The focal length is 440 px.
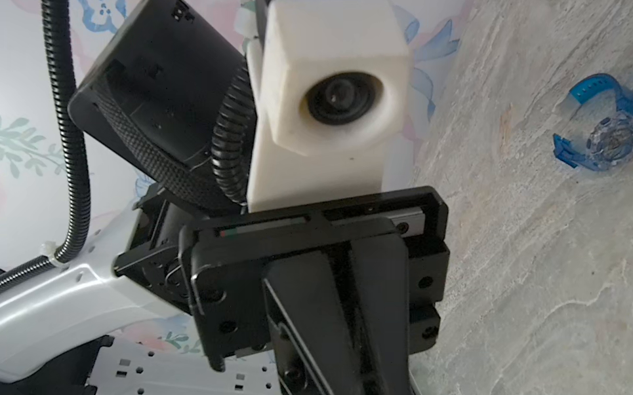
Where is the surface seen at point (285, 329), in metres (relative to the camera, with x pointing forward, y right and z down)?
(0.141, -0.009, 0.039)

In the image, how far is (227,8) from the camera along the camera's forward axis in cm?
66.4

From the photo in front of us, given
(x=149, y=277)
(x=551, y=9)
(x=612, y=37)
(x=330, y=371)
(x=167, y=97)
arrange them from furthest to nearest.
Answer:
(x=551, y=9)
(x=612, y=37)
(x=149, y=277)
(x=167, y=97)
(x=330, y=371)

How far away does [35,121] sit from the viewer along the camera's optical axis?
705mm

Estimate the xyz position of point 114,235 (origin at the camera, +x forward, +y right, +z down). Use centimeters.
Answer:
(29.9, -12.0, 2.3)

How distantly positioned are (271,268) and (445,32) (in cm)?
67.1

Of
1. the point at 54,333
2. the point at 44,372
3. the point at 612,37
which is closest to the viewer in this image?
the point at 54,333

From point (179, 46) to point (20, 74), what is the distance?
1.948 feet

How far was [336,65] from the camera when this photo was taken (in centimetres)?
9.9

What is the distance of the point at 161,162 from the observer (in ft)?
0.703

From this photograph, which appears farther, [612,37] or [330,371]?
[612,37]

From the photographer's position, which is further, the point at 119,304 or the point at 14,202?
the point at 14,202

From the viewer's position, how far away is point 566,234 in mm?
344

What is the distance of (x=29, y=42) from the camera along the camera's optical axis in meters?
0.678

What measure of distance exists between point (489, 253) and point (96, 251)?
1.139 ft

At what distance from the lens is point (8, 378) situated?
0.356 metres

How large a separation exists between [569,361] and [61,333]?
0.359 metres

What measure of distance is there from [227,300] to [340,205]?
0.049m

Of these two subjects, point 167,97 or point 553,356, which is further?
point 553,356

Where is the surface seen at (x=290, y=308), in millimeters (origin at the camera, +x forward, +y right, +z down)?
(133, -7, 31)

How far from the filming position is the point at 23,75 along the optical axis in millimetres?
688

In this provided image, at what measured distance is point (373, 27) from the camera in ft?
0.325

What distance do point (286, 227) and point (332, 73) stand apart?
2.61 inches
